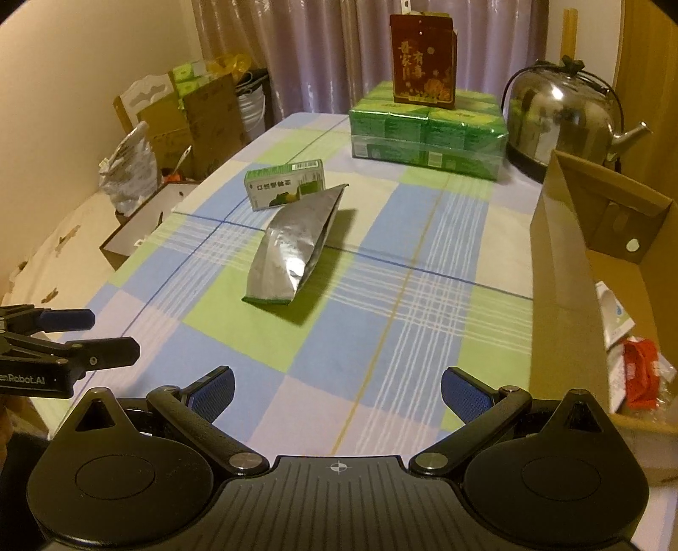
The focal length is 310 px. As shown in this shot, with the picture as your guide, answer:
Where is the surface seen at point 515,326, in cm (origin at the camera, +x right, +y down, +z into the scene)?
(18.0, 3.3, 28.5)

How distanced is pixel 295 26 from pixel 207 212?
1.300 meters

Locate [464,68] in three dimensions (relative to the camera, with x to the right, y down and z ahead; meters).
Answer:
(0.547, -0.960, 1.025)

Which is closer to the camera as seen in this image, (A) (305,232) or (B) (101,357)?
(B) (101,357)

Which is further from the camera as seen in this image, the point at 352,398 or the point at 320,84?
the point at 320,84

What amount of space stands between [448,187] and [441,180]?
23mm

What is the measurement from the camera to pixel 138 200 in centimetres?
90.5

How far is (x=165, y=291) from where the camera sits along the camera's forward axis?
0.358 m

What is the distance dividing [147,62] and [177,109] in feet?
2.626

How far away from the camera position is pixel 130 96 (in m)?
0.954

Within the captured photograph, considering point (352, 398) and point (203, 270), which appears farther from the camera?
point (203, 270)

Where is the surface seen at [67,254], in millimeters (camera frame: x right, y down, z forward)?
(-1072, -156, 924)

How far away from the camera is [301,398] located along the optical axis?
0.260 metres

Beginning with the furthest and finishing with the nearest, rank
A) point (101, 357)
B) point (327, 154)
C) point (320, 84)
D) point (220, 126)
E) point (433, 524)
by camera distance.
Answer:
point (320, 84) → point (220, 126) → point (327, 154) → point (101, 357) → point (433, 524)

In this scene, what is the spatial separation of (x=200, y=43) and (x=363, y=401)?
202.4 cm

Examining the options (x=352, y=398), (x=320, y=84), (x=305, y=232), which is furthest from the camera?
(x=320, y=84)

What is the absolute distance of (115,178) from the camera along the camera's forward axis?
881mm

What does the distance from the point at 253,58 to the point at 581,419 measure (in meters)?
1.835

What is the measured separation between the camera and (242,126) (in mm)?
1280

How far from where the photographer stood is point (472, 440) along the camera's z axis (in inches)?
2.48

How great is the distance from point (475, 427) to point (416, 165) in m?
0.499

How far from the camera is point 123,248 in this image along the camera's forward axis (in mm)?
779

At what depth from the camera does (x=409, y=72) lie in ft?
1.346
